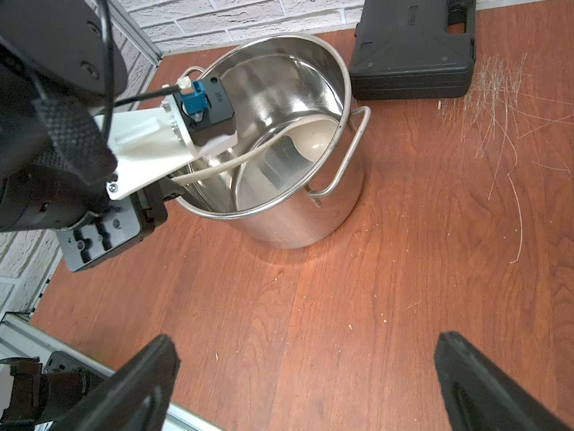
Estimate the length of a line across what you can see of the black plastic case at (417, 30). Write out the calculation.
Physical size ≈ 19.0 cm
Endpoints: (355, 32), (474, 29)
Size in the image = √((474 − 355)² + (32 − 29)²) = 119 px
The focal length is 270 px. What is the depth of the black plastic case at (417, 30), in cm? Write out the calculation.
Depth = focal length × physical size ÷ size in the image = 270 × 19.0 ÷ 119 = 43.1 cm
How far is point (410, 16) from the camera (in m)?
0.460
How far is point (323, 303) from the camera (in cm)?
38.6
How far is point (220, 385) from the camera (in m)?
0.387
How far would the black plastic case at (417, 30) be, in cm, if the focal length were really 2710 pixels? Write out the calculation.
Depth = focal length × physical size ÷ size in the image = 2710 × 19.0 ÷ 119 = 432.7 cm
